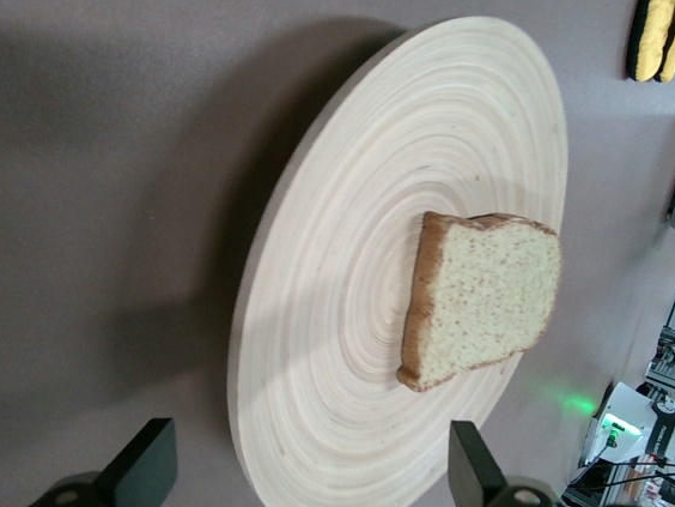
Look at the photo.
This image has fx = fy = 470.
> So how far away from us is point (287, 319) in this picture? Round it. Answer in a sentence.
Along the camera's viewing axis, point (287, 319) is 21 cm out.
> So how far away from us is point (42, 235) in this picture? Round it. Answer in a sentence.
Along the camera's viewing axis, point (42, 235) is 15 cm out.
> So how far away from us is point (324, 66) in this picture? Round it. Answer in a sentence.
Along the camera's viewing axis, point (324, 66) is 22 cm out.
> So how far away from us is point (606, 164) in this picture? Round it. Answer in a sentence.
Along the camera's viewing axis, point (606, 164) is 58 cm out.
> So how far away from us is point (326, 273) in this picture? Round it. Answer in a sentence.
Along the camera's viewing axis, point (326, 273) is 23 cm out.
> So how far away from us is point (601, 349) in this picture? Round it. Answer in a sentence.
Along the camera's viewing axis, point (601, 349) is 91 cm out.
